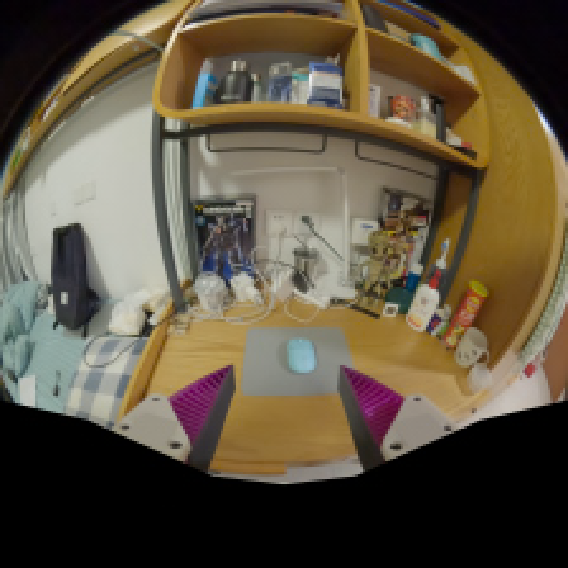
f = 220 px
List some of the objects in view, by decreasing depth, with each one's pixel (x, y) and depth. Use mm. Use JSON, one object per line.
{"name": "white power strip", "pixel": [313, 297], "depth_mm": 682}
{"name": "gold robot figure", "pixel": [381, 262], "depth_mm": 679}
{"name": "black robot model box", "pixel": [224, 226], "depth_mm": 643}
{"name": "white spray bottle", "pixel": [427, 297], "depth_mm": 541}
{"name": "light blue computer mouse", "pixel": [300, 353], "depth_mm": 492}
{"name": "red chip canister", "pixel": [460, 323], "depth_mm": 487}
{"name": "gray mouse pad", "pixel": [264, 371], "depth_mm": 485}

